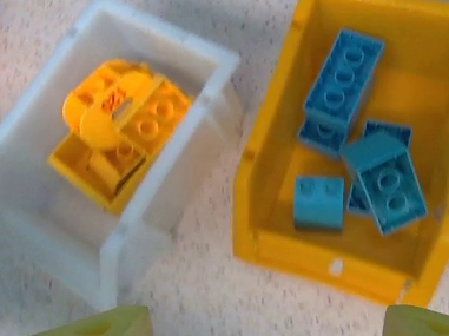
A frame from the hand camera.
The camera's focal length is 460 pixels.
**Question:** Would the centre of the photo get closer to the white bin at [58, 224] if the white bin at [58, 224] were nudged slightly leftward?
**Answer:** no

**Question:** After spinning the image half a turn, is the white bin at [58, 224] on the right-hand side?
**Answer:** yes

